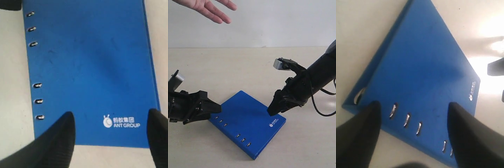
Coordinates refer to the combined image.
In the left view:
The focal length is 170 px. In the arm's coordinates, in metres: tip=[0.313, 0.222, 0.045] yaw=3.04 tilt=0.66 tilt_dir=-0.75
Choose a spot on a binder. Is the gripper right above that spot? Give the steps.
Binder: at (88, 70)
Going straight down, the gripper lands at: (129, 114)
Error right in the image ≈ -0.044 m
Error up in the image ≈ 0.040 m
Image right, in the arm's axes = (cos(yaw), sin(yaw)) = (cos(3.04), sin(3.04)) = (-0.995, 0.101)
Image up, in the arm's axes = (-sin(yaw), cos(yaw)) = (-0.101, -0.995)
Move = error right · image right + error up · image up = -0.044 · (-0.995, 0.101) + 0.040 · (-0.101, -0.995) = (0.040, -0.044) m
Goal = tip + move = (0.313, 0.222) + (0.040, -0.044) = (0.353, 0.178) m
Length of the move = √(0.040² + (-0.044)²) = 0.059 m
Lined up (within 0.02 m)? 0.059 ≥ 0.02, so no
